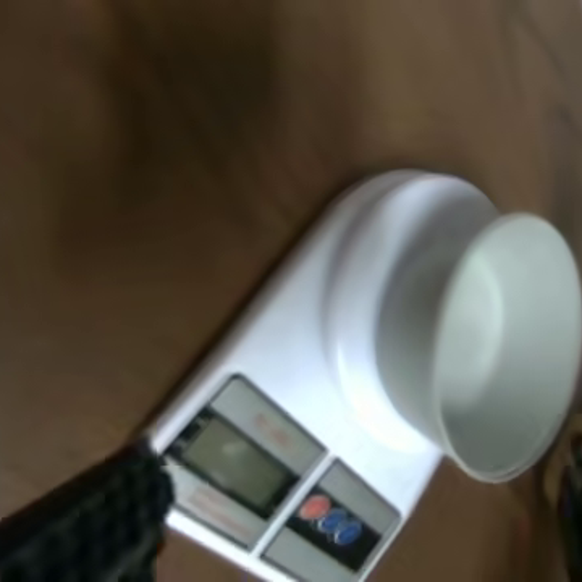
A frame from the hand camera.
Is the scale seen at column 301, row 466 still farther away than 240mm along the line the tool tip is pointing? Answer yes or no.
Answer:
no
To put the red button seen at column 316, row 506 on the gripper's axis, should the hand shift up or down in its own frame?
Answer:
It's down.
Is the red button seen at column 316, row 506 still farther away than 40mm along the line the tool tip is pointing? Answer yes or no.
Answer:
yes
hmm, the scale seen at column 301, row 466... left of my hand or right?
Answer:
From what I can see, left.
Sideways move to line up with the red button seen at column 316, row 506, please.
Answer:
From here, 2.5cm to the left.
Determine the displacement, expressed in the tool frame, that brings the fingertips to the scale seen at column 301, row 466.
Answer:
It's 3.1cm to the left, 10.6cm down and 11.0cm forward in the gripper's frame.
